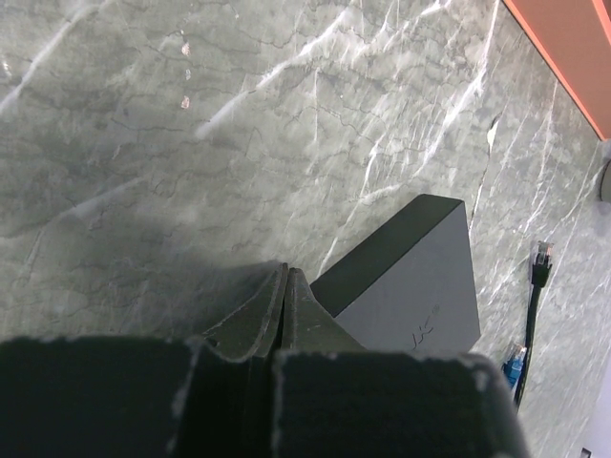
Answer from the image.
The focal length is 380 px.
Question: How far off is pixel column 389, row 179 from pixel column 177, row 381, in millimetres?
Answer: 167 millimetres.

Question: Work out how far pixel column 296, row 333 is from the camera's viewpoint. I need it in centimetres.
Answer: 8.2 centimetres.

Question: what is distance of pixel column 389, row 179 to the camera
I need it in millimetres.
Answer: 186 millimetres.

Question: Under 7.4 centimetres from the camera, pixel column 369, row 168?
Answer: No.

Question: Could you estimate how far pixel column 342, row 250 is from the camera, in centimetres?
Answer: 17.6 centimetres.

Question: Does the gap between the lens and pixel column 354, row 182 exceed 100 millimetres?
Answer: Yes.

